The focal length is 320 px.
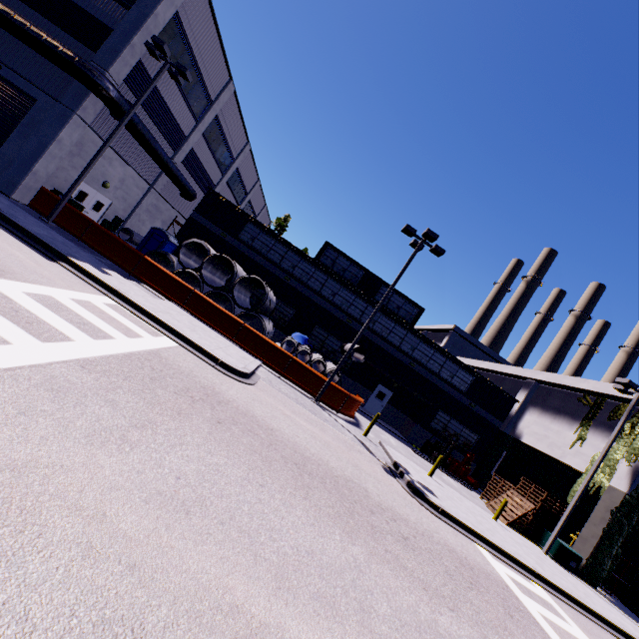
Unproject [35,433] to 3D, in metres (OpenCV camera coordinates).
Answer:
(-3.27, 1.32, 3.68)

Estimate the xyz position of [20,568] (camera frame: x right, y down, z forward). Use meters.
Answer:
(-2.28, 1.90, 2.44)

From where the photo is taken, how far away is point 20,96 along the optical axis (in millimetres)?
15672

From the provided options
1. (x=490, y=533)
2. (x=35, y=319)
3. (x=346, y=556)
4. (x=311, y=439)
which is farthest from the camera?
(x=490, y=533)

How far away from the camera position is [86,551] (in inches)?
112

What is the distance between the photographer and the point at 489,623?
635cm

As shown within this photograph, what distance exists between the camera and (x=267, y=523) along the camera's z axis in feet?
15.9

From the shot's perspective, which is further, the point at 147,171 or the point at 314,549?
the point at 147,171

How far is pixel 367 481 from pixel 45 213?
1912 centimetres

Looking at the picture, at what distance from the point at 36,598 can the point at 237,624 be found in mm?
1744

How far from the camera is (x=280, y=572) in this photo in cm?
408

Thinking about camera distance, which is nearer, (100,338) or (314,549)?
(314,549)

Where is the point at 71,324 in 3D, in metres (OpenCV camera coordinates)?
(-5.38, 0.12, 6.93)

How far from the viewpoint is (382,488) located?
10180 mm

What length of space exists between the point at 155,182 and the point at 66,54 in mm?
9333

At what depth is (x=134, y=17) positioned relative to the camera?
15.6 m

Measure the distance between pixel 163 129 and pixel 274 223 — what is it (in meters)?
31.0

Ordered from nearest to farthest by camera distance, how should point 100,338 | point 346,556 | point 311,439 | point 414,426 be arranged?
point 346,556 → point 100,338 → point 311,439 → point 414,426

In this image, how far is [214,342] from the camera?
13.1 metres

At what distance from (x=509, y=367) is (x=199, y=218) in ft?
99.1

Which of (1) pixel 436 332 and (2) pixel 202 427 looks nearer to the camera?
(2) pixel 202 427

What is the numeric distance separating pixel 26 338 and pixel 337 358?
69.8 feet

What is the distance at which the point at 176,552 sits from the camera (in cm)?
341
